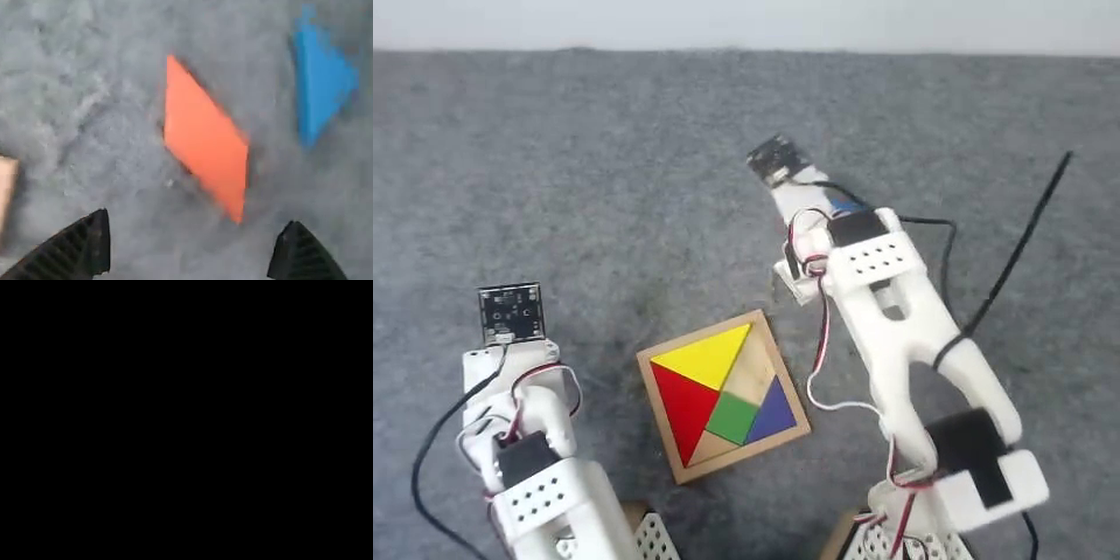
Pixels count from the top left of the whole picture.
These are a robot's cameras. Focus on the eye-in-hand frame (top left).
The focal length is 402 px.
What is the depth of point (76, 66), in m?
0.168
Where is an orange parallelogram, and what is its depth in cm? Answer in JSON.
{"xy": [207, 137], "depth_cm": 17.1}
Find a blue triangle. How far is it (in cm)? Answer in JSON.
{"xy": [320, 75], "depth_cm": 17.4}
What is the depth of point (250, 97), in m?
0.176
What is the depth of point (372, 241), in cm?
19.1
